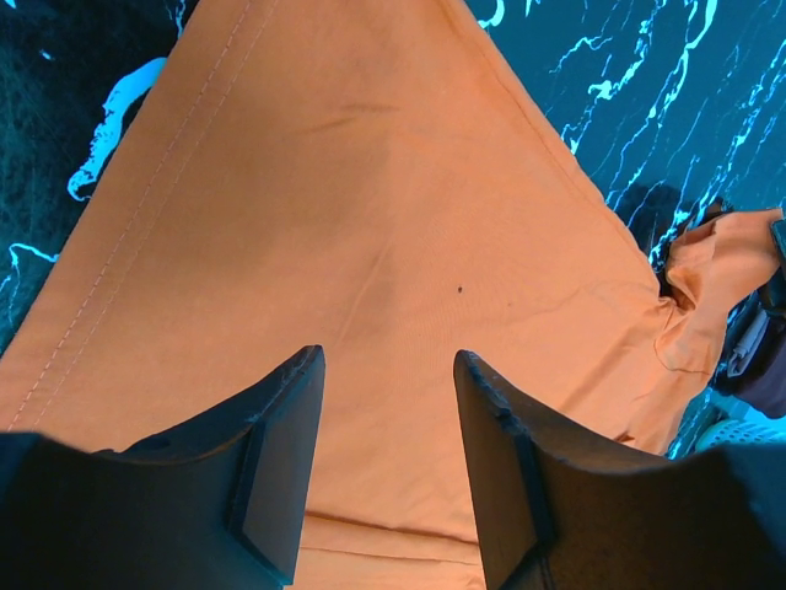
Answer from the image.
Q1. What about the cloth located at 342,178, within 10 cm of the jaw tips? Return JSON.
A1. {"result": true}

